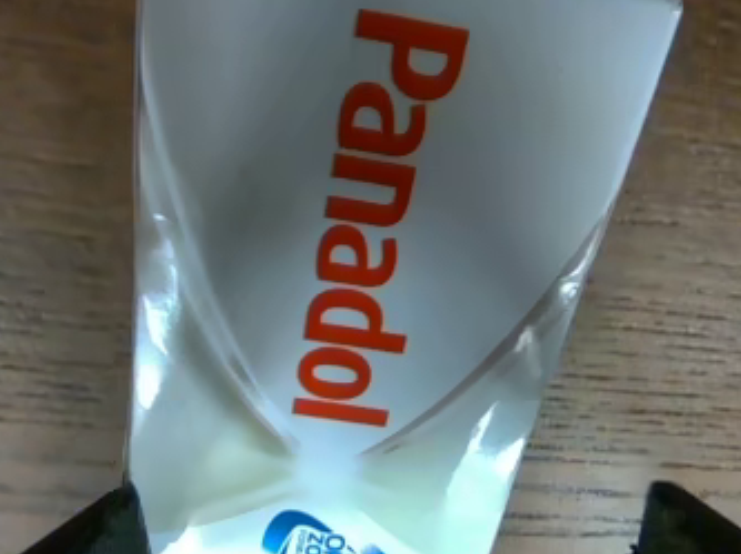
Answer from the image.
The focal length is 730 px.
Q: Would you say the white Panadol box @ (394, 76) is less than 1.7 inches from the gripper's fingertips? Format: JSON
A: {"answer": false}
